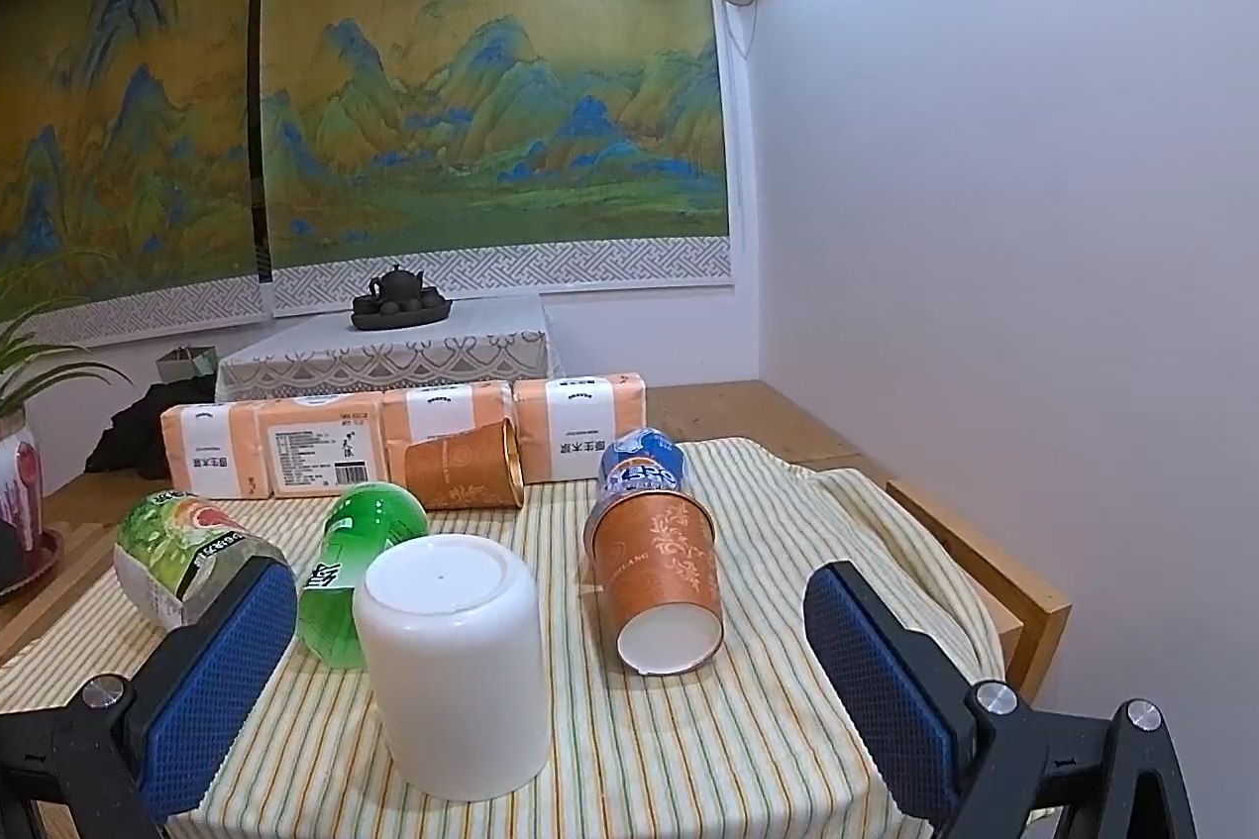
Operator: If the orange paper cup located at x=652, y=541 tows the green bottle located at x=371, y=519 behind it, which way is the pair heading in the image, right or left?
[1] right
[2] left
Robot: 1
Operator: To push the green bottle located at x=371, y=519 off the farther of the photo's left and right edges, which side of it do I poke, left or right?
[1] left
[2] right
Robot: 1
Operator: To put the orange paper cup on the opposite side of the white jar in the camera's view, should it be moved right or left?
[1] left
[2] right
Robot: 1
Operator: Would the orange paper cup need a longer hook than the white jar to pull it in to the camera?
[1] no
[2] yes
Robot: 2
